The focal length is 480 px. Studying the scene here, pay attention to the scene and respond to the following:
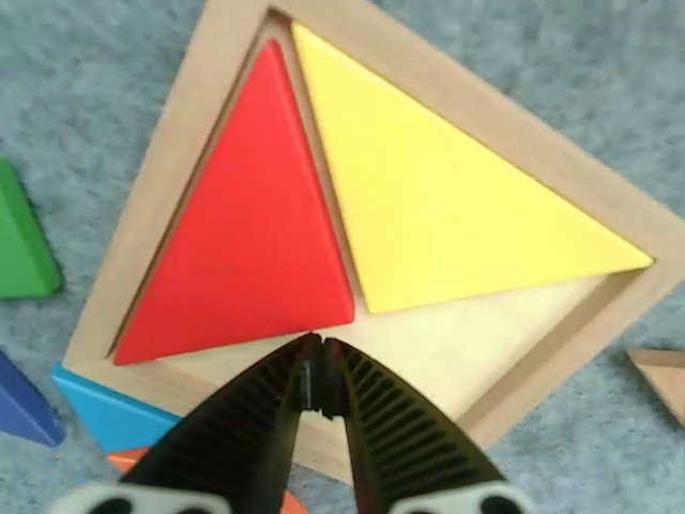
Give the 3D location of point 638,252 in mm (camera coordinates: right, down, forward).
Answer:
(65, -1, 110)

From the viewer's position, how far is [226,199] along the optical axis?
0.11 m

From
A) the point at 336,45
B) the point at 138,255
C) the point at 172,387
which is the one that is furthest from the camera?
the point at 172,387

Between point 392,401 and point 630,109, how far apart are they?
8.1cm

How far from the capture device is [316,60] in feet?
0.30

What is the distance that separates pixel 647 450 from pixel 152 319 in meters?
0.16

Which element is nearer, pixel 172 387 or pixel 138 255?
pixel 138 255

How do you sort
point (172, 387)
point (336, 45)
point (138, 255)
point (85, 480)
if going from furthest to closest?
1. point (85, 480)
2. point (172, 387)
3. point (138, 255)
4. point (336, 45)

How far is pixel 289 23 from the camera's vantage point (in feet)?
0.30

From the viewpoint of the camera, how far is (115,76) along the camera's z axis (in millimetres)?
104

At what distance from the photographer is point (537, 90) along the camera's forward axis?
4.07 inches

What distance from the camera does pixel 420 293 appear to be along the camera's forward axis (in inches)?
4.57

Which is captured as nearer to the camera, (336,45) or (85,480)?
(336,45)

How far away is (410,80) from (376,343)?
7.2 cm

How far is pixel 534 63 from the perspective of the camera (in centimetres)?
10.1

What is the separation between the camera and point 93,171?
0.11 m

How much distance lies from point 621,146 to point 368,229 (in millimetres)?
60

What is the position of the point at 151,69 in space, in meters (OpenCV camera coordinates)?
(-0.043, -0.040, 0.103)

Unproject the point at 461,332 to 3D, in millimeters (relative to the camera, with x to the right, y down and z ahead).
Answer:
(29, 21, 133)

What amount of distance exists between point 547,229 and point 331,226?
48 millimetres

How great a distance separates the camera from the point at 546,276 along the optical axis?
4.43 inches

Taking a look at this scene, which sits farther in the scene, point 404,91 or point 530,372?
point 530,372

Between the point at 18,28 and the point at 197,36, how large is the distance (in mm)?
41
